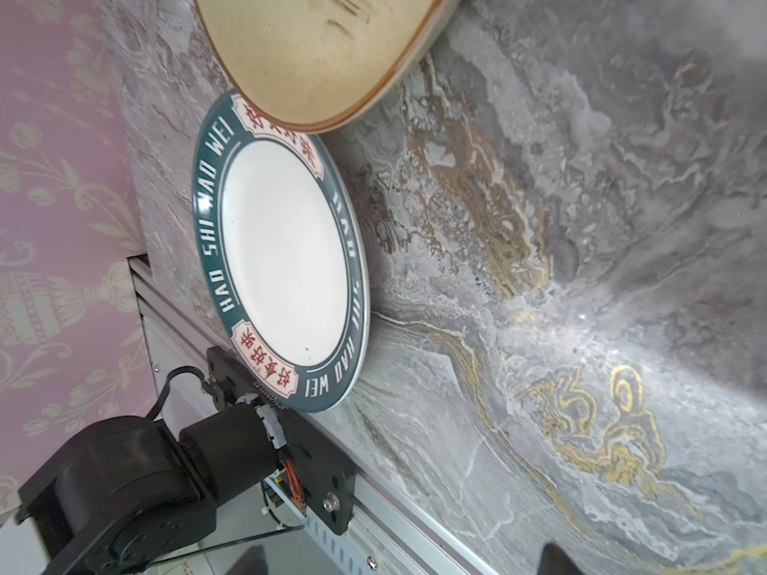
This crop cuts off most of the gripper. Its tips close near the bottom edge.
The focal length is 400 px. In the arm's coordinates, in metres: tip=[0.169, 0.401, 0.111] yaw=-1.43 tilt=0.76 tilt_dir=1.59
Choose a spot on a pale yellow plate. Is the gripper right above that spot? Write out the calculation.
Pale yellow plate: pixel (312, 55)
Going straight down, the gripper lands at: (559, 404)
Gap right in the picture: about -0.126 m
Gap up in the picture: about 0.127 m
Picture right, in the arm's axes = (cos(yaw), sin(yaw)) = (cos(-1.43), sin(-1.43)) = (0.140, -0.990)
Picture up, in the arm's axes = (-sin(yaw), cos(yaw)) = (0.990, 0.140)
Move = gap right * picture right + gap up * picture up = -0.126 * (0.140, -0.990) + 0.127 * (0.990, 0.140) = (0.108, 0.143) m
Target = tip + move = (0.169, 0.401) + (0.108, 0.143) = (0.277, 0.544) m
Length of the move = sqrt(0.108^2 + 0.143^2) = 0.179 m
Lined up (within 0.02 m)? 0.179 >= 0.02, so no
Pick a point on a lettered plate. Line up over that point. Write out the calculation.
Lettered plate: pixel (273, 214)
Going straight down, the gripper lands at: (559, 404)
Gap right in the picture: about -0.192 m
Gap up in the picture: about 0.057 m
Picture right, in the arm's axes = (cos(yaw), sin(yaw)) = (cos(-1.43), sin(-1.43)) = (0.140, -0.990)
Picture up, in the arm's axes = (-sin(yaw), cos(yaw)) = (0.990, 0.140)
Move = gap right * picture right + gap up * picture up = -0.192 * (0.140, -0.990) + 0.057 * (0.990, 0.140) = (0.030, 0.198) m
Target = tip + move = (0.169, 0.401) + (0.030, 0.198) = (0.199, 0.599) m
Length of the move = sqrt(0.030^2 + 0.198^2) = 0.200 m
Already lined up (within 0.02 m)? 0.200 >= 0.02, so no
